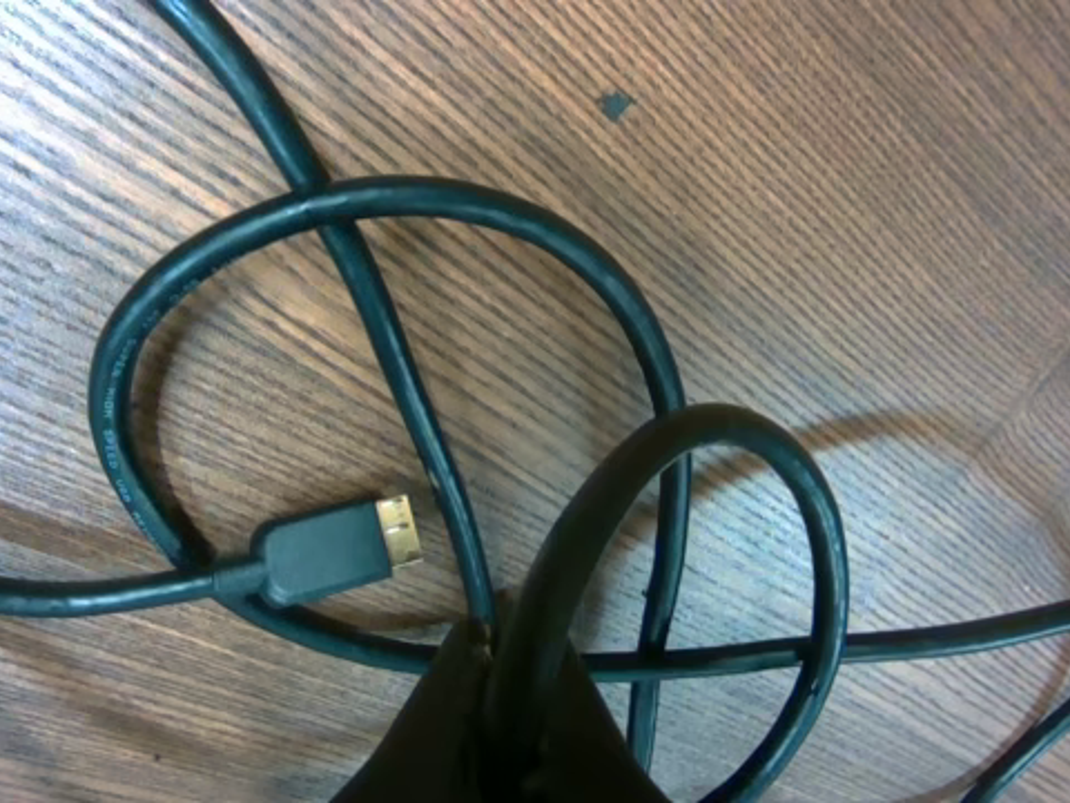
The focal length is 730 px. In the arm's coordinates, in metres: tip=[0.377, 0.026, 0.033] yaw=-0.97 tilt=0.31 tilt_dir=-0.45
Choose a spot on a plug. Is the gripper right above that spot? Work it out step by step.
Plug: pixel (331, 549)
Going straight down, the gripper lands at: (450, 522)
Error right in the image ~ -0.022 m
Error up in the image ~ -0.001 m
Image right, in the arm's axes = (cos(yaw), sin(yaw)) = (cos(-0.97), sin(-0.97)) = (0.565, -0.825)
Image up, in the arm's axes = (-sin(yaw), cos(yaw)) = (0.825, 0.565)
Move = error right * image right + error up * image up = -0.022 * (0.565, -0.825) + (-0.001) * (0.825, 0.565) = (-0.013, 0.018) m
New position = tip + move = (0.377, 0.026) + (-0.013, 0.018) = (0.364, 0.044) m
Distance to move = sqrt((-0.013)**2 + 0.018**2) = 0.022 m
Lined up (within 0.02 m)? 0.022 >= 0.02, so no
